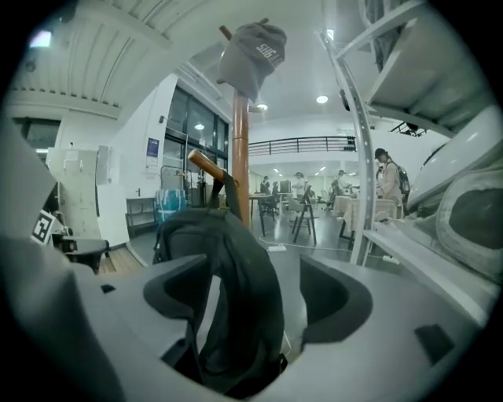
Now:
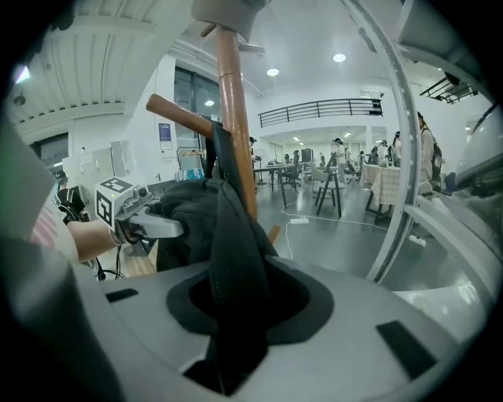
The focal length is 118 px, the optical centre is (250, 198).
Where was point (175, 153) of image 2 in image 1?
[159, 171]
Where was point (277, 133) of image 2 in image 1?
[258, 164]
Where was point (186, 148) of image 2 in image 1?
[171, 167]
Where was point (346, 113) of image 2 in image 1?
[323, 149]
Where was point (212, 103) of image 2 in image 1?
[202, 127]
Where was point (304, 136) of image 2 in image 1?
[284, 168]
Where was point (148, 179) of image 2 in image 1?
[128, 192]
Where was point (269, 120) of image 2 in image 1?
[252, 151]
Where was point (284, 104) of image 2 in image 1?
[268, 137]
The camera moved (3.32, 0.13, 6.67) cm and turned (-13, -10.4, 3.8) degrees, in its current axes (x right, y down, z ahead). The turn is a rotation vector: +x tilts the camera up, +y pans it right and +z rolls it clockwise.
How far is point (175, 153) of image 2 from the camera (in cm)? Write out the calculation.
Same point in image 1: (159, 171)
Lens distortion: too large to triangulate
Depth ≈ 259.7 cm
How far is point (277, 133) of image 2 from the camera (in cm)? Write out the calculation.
Same point in image 1: (258, 164)
Lens distortion: too large to triangulate
Depth ≈ 509.2 cm
